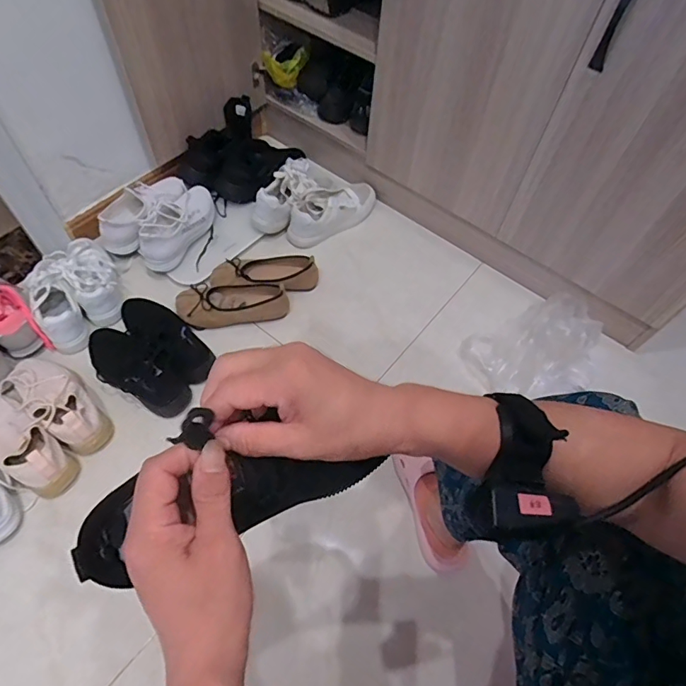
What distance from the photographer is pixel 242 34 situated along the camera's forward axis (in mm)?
1097

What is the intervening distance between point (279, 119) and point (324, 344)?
0.71 metres

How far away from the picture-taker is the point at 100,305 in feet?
3.15

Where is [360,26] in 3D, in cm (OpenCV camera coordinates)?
(4.0, -72.5, 105.9)

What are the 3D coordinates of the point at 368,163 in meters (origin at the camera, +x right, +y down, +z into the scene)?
(0.066, -0.456, 1.176)

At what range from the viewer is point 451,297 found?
1.09 m

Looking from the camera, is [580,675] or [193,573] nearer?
[193,573]

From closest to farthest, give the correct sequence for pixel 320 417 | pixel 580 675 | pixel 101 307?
pixel 320 417, pixel 580 675, pixel 101 307

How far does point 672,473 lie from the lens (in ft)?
1.00

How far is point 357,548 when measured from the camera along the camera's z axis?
0.79 metres

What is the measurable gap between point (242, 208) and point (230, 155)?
0.466ft

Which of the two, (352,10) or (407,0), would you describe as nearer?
(407,0)

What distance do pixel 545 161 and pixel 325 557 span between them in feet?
2.73

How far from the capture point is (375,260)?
3.717 ft

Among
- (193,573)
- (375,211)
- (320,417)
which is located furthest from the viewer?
(375,211)

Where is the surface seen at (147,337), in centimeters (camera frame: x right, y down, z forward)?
(-38.1, -1.0, 90.0)

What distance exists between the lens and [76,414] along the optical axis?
0.80 m

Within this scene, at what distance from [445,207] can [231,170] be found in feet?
1.76

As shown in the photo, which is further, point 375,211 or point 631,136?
point 375,211

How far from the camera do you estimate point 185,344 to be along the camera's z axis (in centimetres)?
91.9

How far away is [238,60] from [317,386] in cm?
113.9

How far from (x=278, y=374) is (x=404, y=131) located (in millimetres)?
921

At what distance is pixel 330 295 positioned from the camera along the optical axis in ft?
3.47
